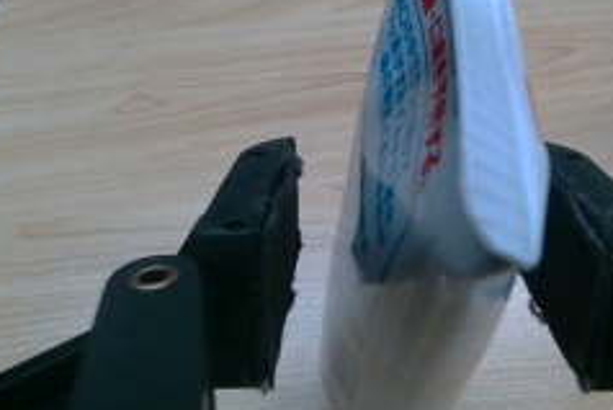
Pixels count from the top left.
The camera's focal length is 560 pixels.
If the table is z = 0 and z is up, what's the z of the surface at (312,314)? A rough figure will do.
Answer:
Measured up from the table, the surface at (312,314) is at 0 mm.
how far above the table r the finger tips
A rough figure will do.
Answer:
The tool tip's height over the table is 88 mm.
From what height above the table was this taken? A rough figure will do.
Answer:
The lens's height over the table is 183 mm.
